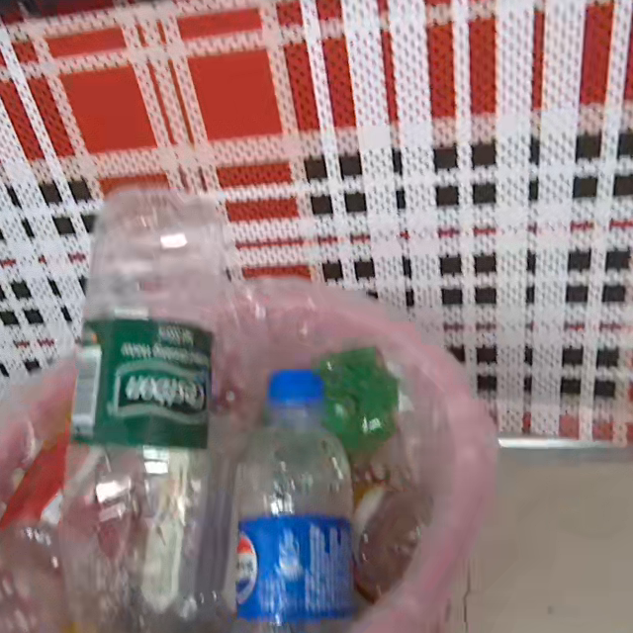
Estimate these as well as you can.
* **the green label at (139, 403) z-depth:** 29.7 cm
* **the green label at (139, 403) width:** 6.0 cm
